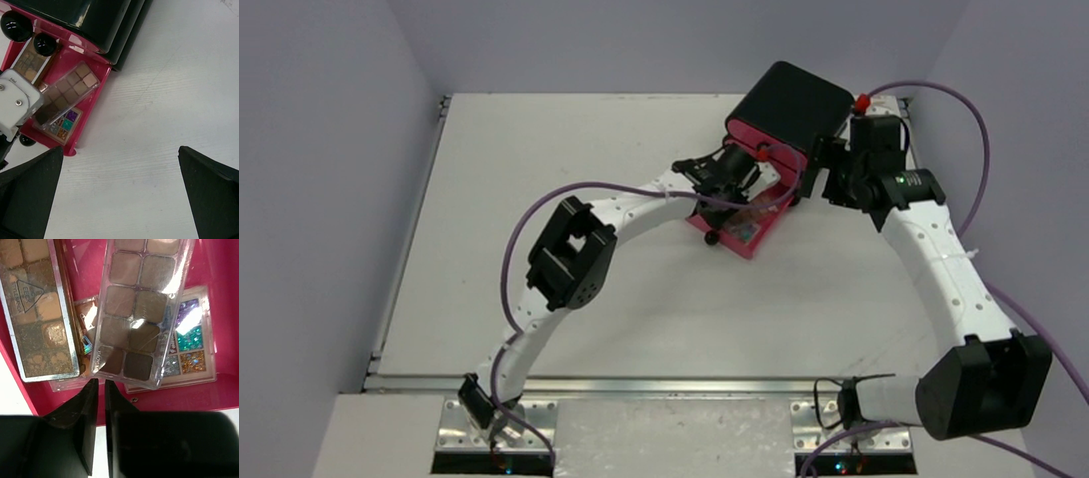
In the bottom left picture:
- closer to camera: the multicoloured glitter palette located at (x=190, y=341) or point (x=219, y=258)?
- point (x=219, y=258)
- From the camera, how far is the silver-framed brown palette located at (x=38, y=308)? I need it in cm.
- 14.1 cm
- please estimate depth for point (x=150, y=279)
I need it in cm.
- 12.6 cm
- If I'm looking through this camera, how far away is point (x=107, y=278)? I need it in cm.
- 13.0 cm
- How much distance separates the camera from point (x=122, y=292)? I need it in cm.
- 13.0 cm
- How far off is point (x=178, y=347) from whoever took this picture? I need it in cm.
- 15.0 cm
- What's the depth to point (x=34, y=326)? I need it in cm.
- 14.4 cm
